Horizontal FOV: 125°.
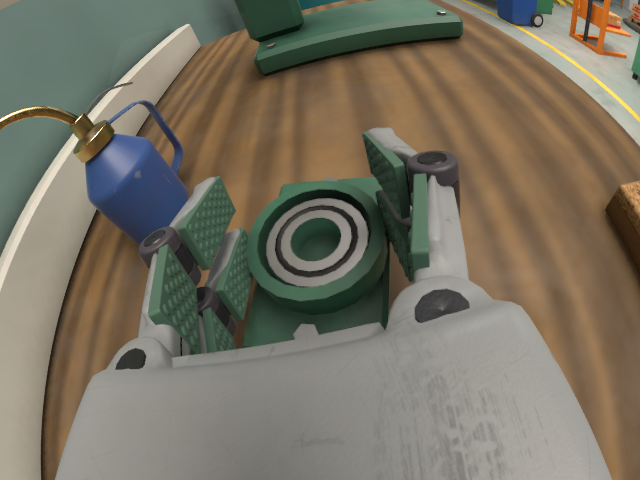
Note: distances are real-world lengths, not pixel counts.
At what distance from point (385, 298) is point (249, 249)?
6.9 cm

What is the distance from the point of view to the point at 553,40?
1.948 m

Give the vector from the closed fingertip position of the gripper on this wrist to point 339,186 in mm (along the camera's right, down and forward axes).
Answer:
(17, -17, 22)

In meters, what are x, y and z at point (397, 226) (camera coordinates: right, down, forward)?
(0.030, -0.005, 0.111)

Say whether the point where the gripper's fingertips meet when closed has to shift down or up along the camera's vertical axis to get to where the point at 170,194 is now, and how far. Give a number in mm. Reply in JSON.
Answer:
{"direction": "up", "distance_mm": 29}

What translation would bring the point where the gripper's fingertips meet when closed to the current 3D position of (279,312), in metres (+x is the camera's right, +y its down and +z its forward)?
(-0.013, 0.046, 0.010)

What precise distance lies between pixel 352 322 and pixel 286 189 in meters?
0.097

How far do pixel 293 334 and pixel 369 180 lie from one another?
0.325ft

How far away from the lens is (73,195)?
0.274m

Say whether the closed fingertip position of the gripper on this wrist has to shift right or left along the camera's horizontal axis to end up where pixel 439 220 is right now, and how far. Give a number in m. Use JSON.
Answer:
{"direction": "right", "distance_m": 0.032}

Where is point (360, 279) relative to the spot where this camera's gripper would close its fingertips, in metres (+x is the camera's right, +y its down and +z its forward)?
(0.023, 0.027, -0.009)

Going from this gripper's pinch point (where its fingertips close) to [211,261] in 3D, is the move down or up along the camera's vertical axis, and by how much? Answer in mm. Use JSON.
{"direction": "down", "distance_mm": 19}

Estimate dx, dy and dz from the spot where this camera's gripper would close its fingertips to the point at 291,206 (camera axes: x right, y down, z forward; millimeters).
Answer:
(-9, -7, 31)

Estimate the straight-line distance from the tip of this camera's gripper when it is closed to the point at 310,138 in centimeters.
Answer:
16.4

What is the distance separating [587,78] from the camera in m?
1.495

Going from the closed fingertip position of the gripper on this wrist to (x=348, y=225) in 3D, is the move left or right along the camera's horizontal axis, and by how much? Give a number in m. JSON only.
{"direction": "right", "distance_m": 0.020}

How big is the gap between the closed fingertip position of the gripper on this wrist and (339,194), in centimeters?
3.1

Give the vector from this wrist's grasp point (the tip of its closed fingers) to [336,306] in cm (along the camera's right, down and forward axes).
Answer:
(1.4, 4.0, -0.1)

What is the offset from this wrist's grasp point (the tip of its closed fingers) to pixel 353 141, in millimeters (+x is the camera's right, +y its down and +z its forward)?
(36, -76, 122)

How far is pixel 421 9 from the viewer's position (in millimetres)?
347
